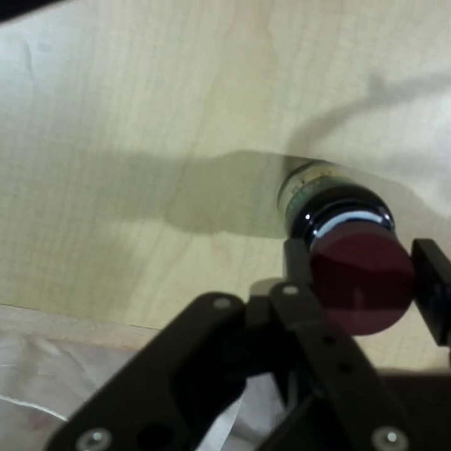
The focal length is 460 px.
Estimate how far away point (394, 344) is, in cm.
29.2
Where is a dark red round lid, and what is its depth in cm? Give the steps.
Position in the image: (364, 273)
Opposite edges: (336, 226), (390, 325)
Size in the image = √((390 − 336)² + (325 − 226)²) = 113 px
Real size ≈ 4.1 cm
Distance from the camera = focal length × real size ÷ size in the image = 460 × 4.1 ÷ 113 = 16.7 cm
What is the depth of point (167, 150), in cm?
24.5
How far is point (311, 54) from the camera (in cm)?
23.7
